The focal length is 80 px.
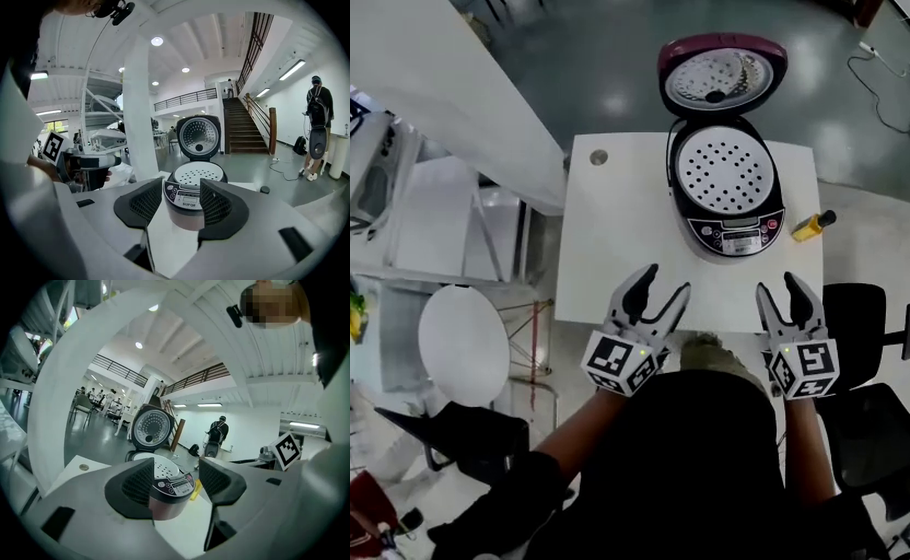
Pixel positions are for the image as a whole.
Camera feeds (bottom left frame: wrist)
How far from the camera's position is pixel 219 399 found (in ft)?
10.472

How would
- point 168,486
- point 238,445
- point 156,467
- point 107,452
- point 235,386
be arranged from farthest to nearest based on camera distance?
point 238,445
point 235,386
point 107,452
point 156,467
point 168,486

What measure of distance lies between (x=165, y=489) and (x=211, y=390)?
281.1 centimetres

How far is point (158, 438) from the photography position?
52.7cm

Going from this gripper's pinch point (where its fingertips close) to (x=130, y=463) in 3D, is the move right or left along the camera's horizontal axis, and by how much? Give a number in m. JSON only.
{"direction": "left", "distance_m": 0.051}

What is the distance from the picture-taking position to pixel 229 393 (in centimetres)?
248.6

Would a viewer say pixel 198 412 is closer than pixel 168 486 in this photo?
No

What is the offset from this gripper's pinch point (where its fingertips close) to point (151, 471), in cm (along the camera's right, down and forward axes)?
(-3.7, 0.7, -2.8)

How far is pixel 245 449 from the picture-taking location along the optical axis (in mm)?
2069

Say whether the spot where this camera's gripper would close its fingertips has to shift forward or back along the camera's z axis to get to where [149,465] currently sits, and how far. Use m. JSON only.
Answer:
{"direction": "back", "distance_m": 0.032}

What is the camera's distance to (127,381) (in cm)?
468.8

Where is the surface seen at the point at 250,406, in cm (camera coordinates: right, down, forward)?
(247.8, -42.4, 223.1)

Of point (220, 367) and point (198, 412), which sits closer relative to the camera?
point (220, 367)

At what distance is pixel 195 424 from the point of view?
4.083 m

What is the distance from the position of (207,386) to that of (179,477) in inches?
114.50

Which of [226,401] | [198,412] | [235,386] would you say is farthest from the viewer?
[198,412]

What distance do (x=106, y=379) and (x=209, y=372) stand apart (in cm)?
583.0

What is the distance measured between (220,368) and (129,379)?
5329 millimetres

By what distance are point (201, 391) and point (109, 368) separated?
5.764 m

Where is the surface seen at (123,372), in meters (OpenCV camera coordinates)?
(-3.530, -3.034, 4.386)

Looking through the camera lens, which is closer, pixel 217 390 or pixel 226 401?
pixel 217 390

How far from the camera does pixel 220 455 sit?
7.861ft

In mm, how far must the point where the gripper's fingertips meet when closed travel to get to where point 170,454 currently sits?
2752

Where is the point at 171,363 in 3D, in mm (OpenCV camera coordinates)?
(-462, -4184, 5615)

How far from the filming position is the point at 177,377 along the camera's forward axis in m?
6.161

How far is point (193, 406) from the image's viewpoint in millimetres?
4628

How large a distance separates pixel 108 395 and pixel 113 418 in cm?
140.5
